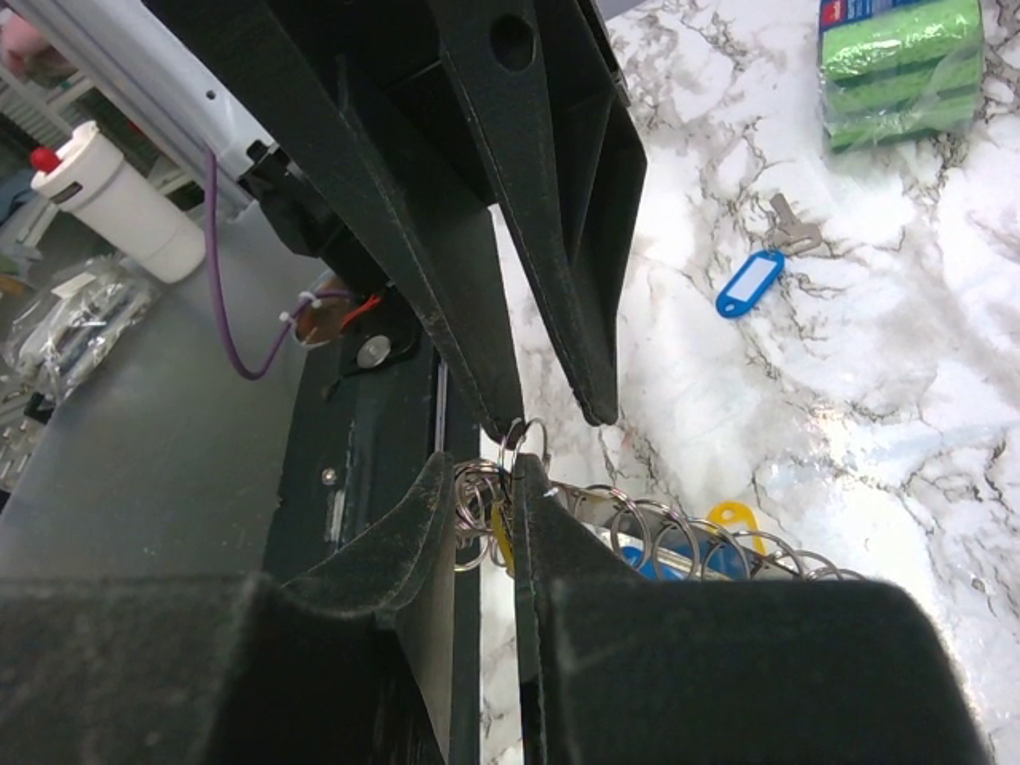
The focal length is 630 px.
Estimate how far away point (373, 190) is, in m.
0.131
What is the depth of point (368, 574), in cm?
7.9
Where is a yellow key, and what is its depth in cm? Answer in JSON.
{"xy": [741, 517], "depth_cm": 28.6}
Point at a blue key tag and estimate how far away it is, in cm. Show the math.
Pixel: (762, 266)
Endpoints: (723, 316), (776, 251)
Span in the image = sqrt((776 - 723)^2 + (316 - 251)^2) = 84 px
Real span: about 5.0 cm
Depth = focal length * real span / span in the image = 630 * 5.0 / 84 = 37.5 cm
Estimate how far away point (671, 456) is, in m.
0.320
